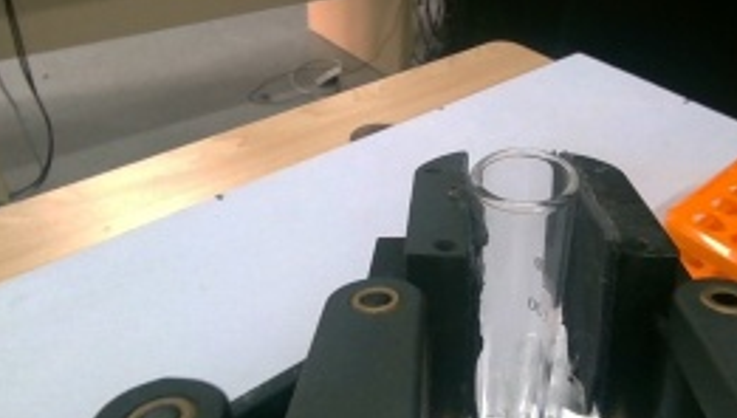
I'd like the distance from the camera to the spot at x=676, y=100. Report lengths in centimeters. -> The spot at x=676, y=100 sits about 52.7cm away.
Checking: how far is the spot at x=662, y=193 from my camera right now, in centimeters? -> Looks like 41.6cm.
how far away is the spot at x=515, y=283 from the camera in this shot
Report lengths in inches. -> Its depth is about 3.5in.
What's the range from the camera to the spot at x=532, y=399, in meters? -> Around 0.096m.
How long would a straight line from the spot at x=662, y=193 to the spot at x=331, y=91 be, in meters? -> Just about 1.592m.
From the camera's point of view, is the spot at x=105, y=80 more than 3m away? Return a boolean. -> False
